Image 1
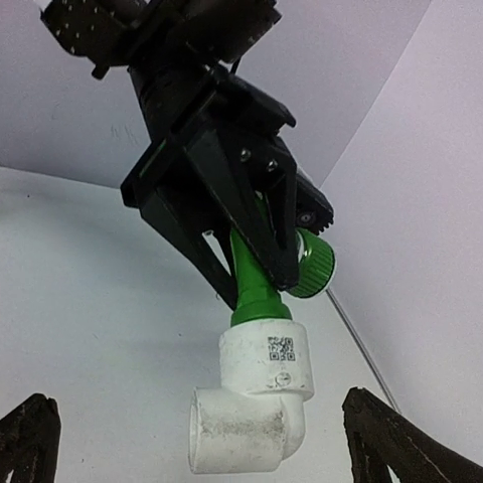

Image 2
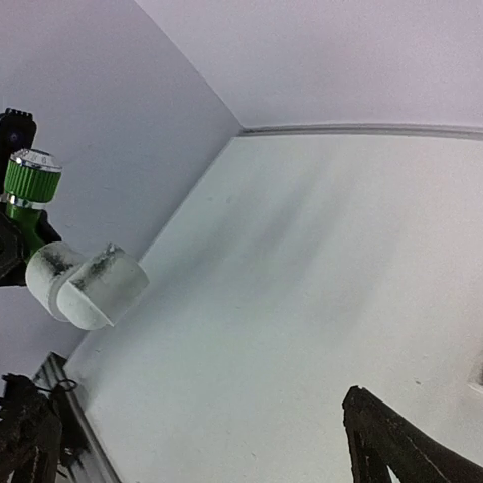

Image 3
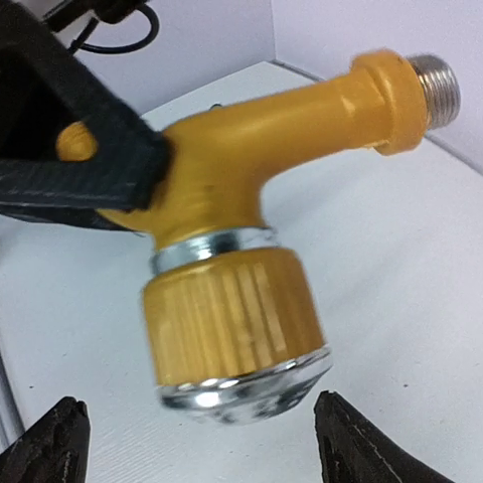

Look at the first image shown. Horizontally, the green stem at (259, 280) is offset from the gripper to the right.
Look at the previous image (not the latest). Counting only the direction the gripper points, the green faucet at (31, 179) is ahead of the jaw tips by 0.15 m.
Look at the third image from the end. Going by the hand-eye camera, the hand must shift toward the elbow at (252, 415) down.
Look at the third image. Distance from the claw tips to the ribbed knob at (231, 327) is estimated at 0.05 m.
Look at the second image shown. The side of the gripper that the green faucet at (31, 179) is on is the left.
